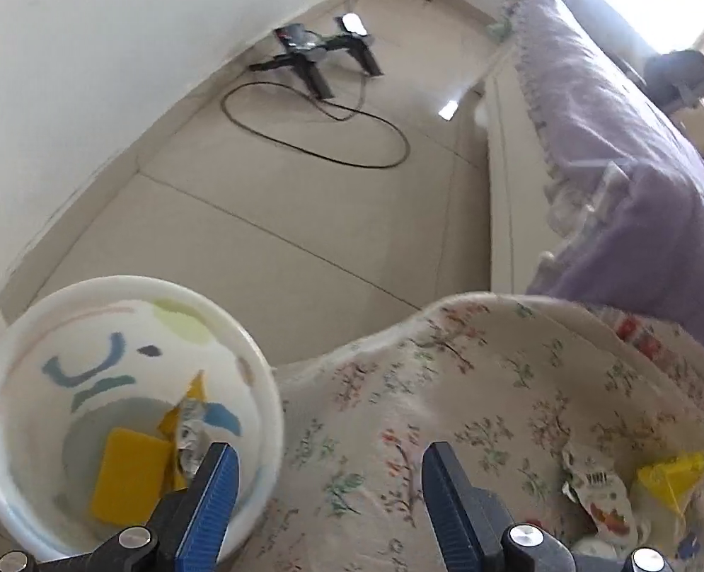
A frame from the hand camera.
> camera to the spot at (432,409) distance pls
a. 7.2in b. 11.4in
b
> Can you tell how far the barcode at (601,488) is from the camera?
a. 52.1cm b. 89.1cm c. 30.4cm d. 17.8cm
c
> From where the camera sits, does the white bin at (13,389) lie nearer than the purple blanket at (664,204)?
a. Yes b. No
a
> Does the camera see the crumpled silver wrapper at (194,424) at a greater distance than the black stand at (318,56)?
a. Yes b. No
b
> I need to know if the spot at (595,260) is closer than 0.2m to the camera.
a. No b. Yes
a
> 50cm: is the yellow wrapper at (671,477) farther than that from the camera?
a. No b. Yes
a
